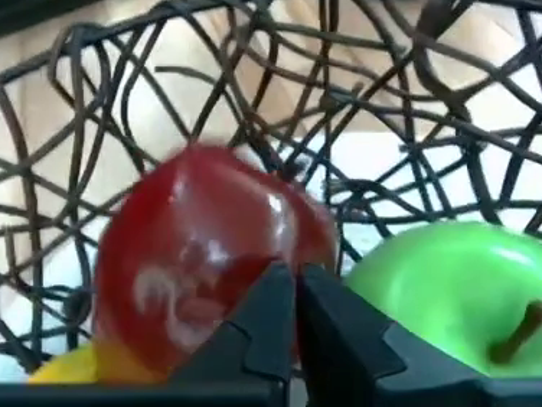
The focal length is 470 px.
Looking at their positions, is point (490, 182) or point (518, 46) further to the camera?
point (518, 46)

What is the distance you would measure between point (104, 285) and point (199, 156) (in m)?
0.046

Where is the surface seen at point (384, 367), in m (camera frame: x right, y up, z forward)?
(0.015, -0.021, 0.062)

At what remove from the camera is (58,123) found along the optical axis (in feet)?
0.967

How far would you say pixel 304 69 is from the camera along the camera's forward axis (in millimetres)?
283

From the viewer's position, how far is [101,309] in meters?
0.133

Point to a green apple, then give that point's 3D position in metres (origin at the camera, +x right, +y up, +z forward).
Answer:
[476, 298], at (0.051, -0.023, 0.117)

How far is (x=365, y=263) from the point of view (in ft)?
0.429

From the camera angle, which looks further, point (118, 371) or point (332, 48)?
point (332, 48)

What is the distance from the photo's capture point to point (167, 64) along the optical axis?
0.307 metres

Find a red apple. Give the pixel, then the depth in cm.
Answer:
(195, 276), 12.2 cm

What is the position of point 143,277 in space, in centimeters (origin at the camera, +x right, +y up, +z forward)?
(-3.4, -2.0, 12.5)

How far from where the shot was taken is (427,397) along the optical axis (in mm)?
43

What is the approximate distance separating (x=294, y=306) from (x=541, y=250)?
7.5 cm

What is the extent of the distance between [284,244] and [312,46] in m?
0.201

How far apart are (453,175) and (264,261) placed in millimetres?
138

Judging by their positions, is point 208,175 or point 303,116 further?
point 303,116

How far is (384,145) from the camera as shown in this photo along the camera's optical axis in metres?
0.245

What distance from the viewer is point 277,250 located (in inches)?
4.87
